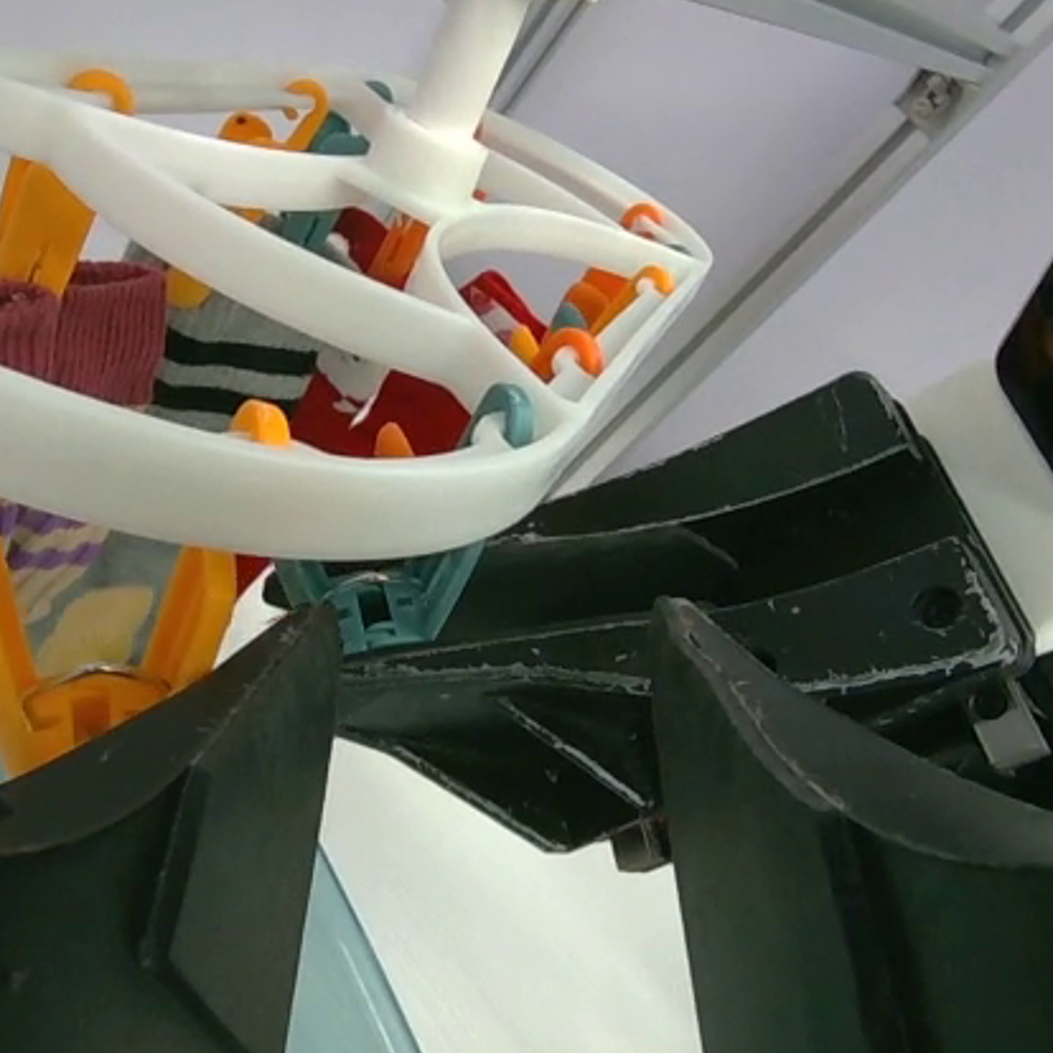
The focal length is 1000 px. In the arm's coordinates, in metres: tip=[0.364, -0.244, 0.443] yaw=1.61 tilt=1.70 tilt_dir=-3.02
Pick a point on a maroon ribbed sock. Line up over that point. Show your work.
Maroon ribbed sock: pixel (41, 303)
Going straight down, the gripper lands at: (412, 709)
Offset right in the picture ≈ -0.086 m
Offset up in the picture ≈ 0.097 m
Picture right, in the arm's axes = (cos(yaw), sin(yaw)) = (cos(1.61), sin(1.61)) = (-0.039, 0.999)
Picture up, in the arm's axes = (-sin(yaw), cos(yaw)) = (-0.999, -0.039)
Move = offset right · picture right + offset up · picture up = -0.086 · (-0.039, 0.999) + 0.097 · (-0.999, -0.039) = (-0.094, -0.090) m
New position = tip + move = (0.364, -0.244) + (-0.094, -0.090) = (0.270, -0.334) m
Distance to move = √((-0.094)² + (-0.090)²) = 0.130 m
Lined up to begin with (within 0.02 m)? 0.130 ≥ 0.02, so no
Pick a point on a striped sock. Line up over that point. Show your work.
Striped sock: pixel (230, 357)
Going straight down, the gripper lands at: (412, 709)
Offset right in the picture ≈ -0.040 m
Offset up in the picture ≈ 0.154 m
Picture right, in the arm's axes = (cos(yaw), sin(yaw)) = (cos(1.61), sin(1.61)) = (-0.039, 0.999)
Picture up, in the arm's axes = (-sin(yaw), cos(yaw)) = (-0.999, -0.039)
Move = offset right · picture right + offset up · picture up = -0.040 · (-0.039, 0.999) + 0.154 · (-0.999, -0.039) = (-0.152, -0.046) m
New position = tip + move = (0.364, -0.244) + (-0.152, -0.046) = (0.212, -0.290) m
Distance to move = √((-0.152)² + (-0.046)²) = 0.159 m
Lined up to begin with (within 0.02 m)? 0.159 ≥ 0.02, so no
